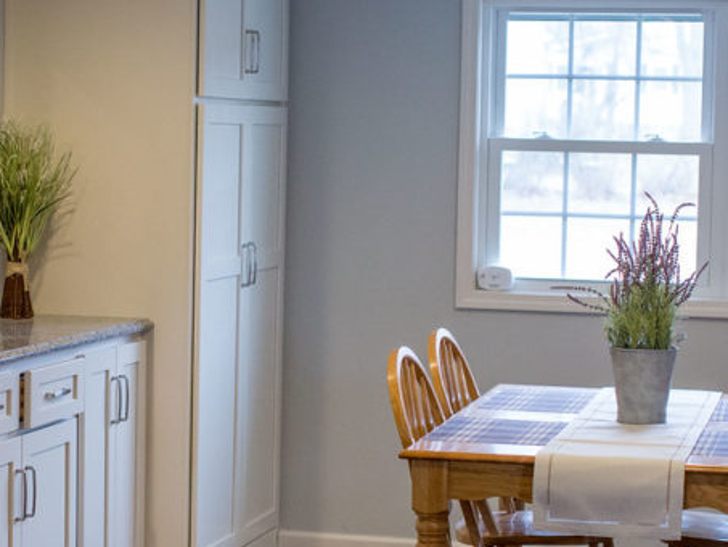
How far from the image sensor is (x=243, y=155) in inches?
233

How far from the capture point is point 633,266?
4.52 m

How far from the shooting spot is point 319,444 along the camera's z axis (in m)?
6.52

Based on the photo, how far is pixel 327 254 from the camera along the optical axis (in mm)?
6480

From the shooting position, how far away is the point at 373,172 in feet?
21.2

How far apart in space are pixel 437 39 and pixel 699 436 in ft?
8.00

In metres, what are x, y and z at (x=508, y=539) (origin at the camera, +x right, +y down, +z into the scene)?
(0.36, 0.67, 4.51)

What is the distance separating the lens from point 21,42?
5.59 metres

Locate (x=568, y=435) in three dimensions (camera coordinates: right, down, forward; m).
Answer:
(0.49, 0.39, 4.33)

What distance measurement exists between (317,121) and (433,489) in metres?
2.62

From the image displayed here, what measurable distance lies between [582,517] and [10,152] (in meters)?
2.28

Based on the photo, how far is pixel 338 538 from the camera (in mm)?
6534

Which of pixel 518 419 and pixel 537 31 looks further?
pixel 537 31

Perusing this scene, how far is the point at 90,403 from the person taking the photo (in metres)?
5.17

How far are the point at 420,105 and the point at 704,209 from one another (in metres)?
1.06

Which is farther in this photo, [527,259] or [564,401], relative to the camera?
[527,259]

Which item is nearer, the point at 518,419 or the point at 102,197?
the point at 518,419

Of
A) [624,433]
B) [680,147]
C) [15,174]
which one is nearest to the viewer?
[624,433]

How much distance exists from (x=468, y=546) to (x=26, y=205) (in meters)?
1.81

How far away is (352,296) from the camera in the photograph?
648 centimetres

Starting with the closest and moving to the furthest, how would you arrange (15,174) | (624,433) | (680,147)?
(624,433), (15,174), (680,147)

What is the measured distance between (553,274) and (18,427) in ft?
7.95

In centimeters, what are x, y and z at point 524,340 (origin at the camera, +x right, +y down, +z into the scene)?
(57, 24, 640)
